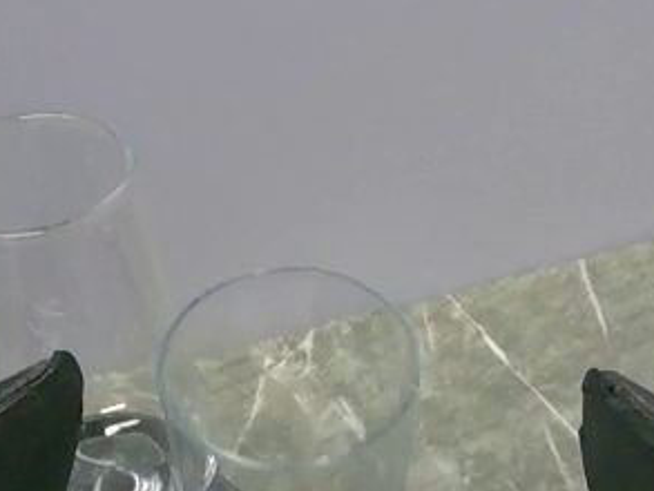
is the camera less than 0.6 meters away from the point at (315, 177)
yes
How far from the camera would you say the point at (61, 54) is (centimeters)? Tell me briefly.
Looking through the camera, the point at (61, 54) is about 34.6 centimeters away.
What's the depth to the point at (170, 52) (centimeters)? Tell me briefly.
The point at (170, 52) is at a depth of 36.2 centimeters.
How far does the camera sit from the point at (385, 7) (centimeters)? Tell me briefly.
The camera sees the point at (385, 7) at a depth of 38.4 centimeters.
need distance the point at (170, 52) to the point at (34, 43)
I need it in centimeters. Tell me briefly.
Straight-line distance, the point at (170, 52) to the point at (34, 43): 5.3 centimeters.
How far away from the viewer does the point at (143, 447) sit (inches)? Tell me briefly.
From where the picture was taken, the point at (143, 447) is about 10.8 inches away.
